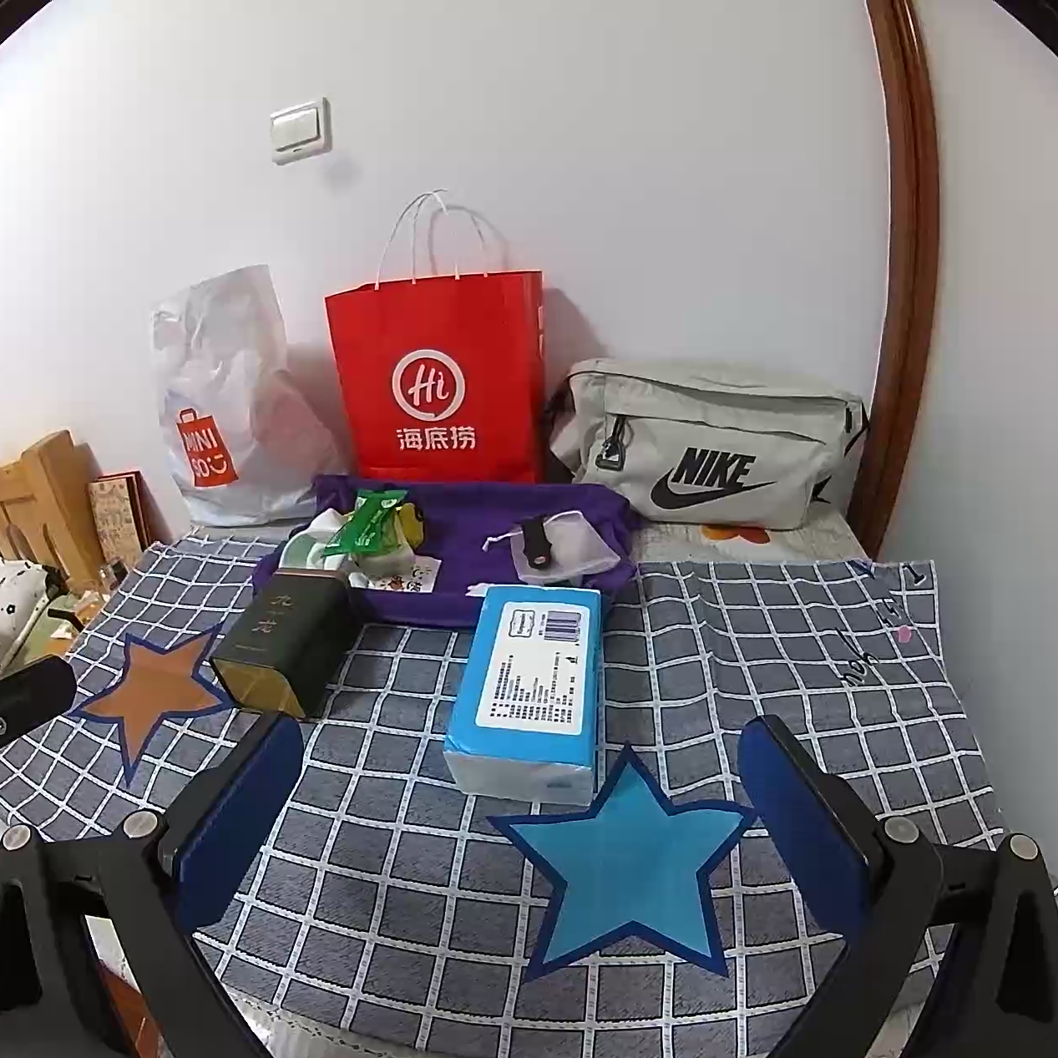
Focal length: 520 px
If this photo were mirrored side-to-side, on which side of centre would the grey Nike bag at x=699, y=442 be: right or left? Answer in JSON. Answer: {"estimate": "left"}
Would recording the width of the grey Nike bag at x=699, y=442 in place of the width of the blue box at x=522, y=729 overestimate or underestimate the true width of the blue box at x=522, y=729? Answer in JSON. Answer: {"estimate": "overestimate"}
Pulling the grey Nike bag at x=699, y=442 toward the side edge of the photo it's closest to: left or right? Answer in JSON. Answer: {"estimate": "right"}
